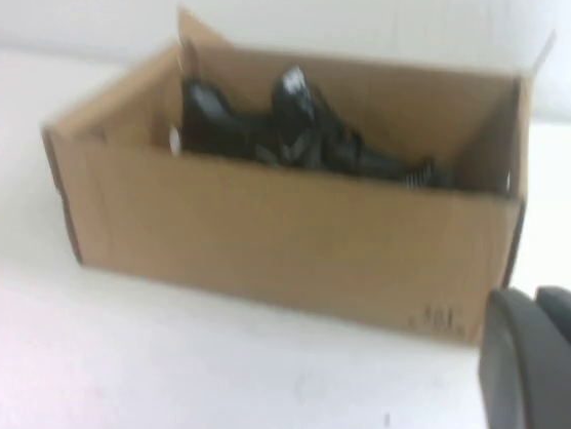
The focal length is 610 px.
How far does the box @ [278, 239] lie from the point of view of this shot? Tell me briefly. Maybe 42.1cm.
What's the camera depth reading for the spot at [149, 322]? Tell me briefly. Somewhere near 44.5cm.
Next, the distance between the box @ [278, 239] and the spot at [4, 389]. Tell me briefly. Close to 19.9cm.
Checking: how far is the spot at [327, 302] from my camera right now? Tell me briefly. Depth: 43.9cm.
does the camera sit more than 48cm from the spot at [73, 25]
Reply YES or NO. YES
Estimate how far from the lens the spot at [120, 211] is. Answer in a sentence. I'd say 45.5cm.
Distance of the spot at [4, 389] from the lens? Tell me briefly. Around 39.7cm.
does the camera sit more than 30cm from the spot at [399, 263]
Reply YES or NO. YES
